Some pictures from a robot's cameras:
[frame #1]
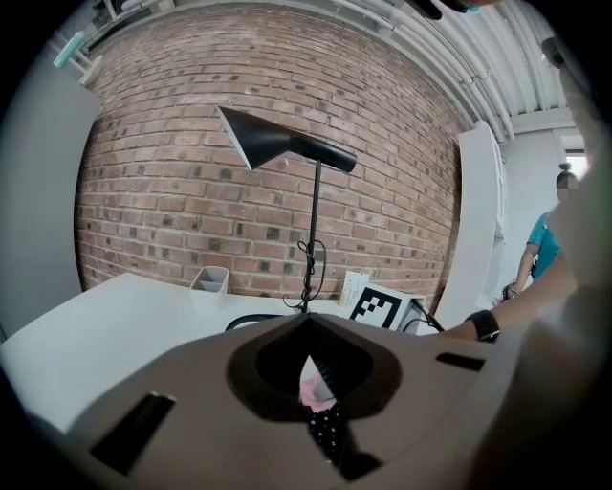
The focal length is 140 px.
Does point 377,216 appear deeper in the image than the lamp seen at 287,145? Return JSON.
{"estimate": true}
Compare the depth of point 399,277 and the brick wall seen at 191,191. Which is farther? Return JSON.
{"estimate": "point 399,277"}
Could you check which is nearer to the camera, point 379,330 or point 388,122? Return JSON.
{"estimate": "point 379,330"}
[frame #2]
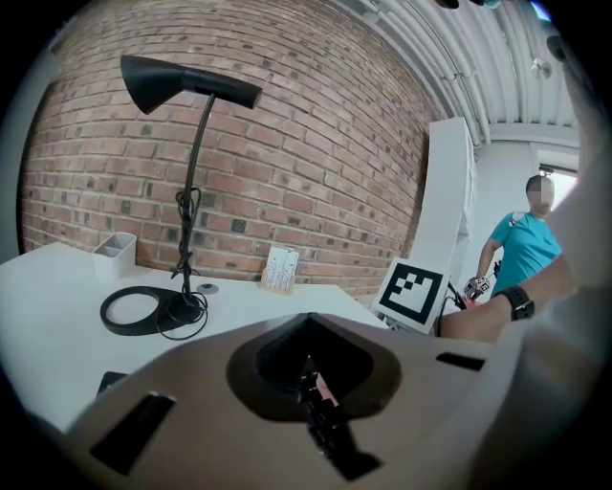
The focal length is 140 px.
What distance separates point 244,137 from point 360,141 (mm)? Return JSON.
{"estimate_mm": 472}
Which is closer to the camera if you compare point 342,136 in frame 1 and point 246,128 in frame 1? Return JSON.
{"estimate": "point 246,128 in frame 1"}
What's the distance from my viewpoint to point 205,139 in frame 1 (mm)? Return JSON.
{"estimate_mm": 362}
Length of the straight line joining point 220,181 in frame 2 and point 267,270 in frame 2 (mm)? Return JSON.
{"estimate_mm": 301}
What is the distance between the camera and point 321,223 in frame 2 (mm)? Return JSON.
{"estimate_mm": 543}
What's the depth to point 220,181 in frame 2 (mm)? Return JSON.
{"estimate_mm": 362}
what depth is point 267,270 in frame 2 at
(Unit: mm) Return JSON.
{"estimate_mm": 433}
